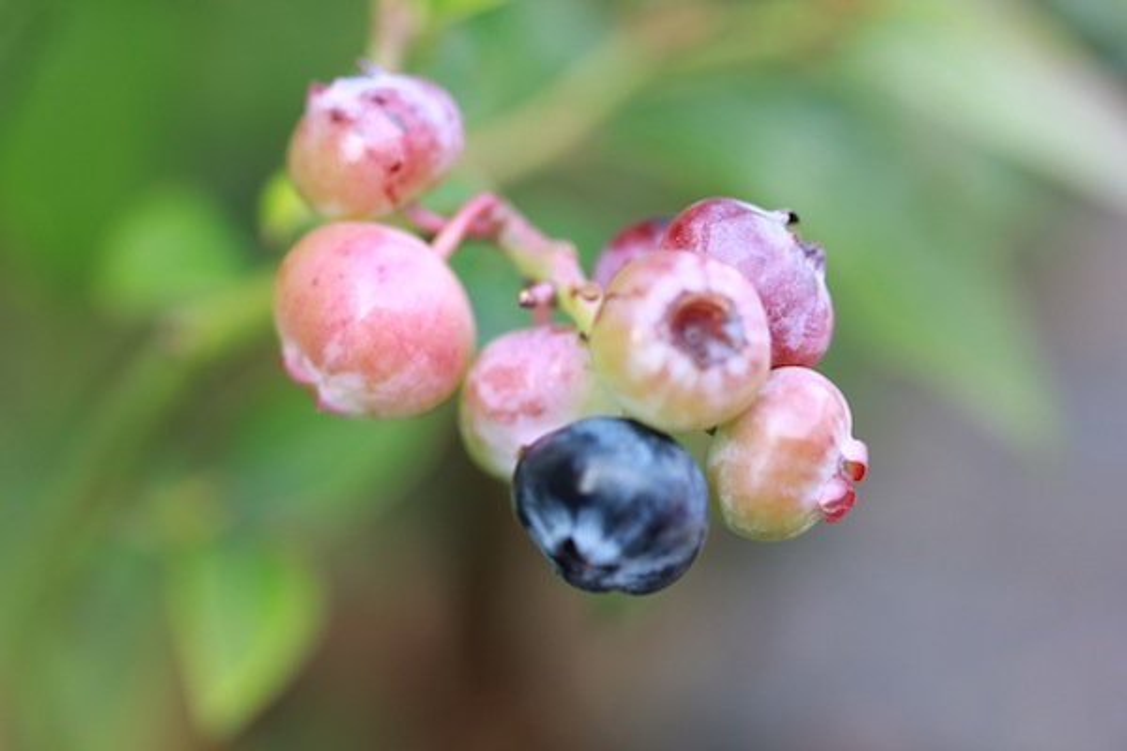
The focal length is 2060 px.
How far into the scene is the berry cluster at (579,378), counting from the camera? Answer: Around 149 mm.
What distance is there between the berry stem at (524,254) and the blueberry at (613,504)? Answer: Around 30 mm.
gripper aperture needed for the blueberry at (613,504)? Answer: Around 14 mm.
